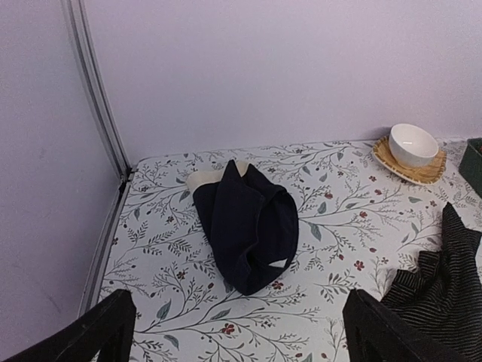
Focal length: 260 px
In this picture, the dark cloth at (248, 214) is left of the gripper or right? Reply in plain English. Answer: With the gripper as reference, the dark cloth at (248, 214) sits to the right.
What's the sideways correction so the jaws line up with the striped cloth at (437, 298)? Reply in plain English. Answer: The arm's lateral step to align the jaws with the striped cloth at (437, 298) is 27 centimetres to the right.
what's the forward distance to the dark cloth at (248, 214) from the fingertips along the tool axis
Reply in plain English. Answer: The forward distance from the fingertips along the tool axis to the dark cloth at (248, 214) is 28 centimetres.
How far forward must the end effector still travel before its fingertips draw level with the striped cloth at (437, 298)? Reply in plain English. Answer: For the fingertips to be even with the striped cloth at (437, 298), the arm must advance 9 centimetres.
